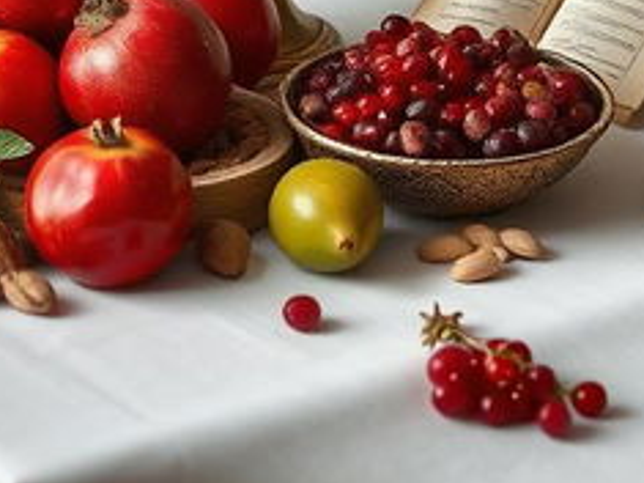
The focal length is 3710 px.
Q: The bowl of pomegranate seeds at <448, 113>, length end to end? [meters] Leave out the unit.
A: 0.16
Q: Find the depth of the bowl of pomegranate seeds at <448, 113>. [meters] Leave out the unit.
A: 1.77
